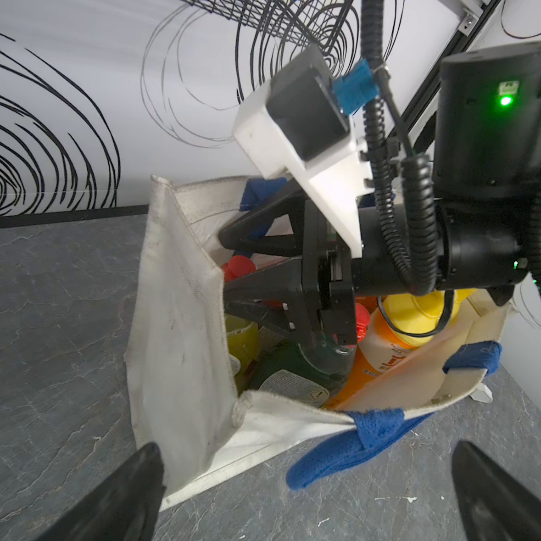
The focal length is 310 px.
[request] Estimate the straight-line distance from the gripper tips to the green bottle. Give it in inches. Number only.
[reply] 7.4
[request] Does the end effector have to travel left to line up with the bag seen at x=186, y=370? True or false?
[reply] True
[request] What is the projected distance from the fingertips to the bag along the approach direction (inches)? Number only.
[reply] 3.5
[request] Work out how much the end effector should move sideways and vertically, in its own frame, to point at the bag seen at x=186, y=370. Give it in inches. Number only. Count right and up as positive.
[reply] -3.0, -2.0
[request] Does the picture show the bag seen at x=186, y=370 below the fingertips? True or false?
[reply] False
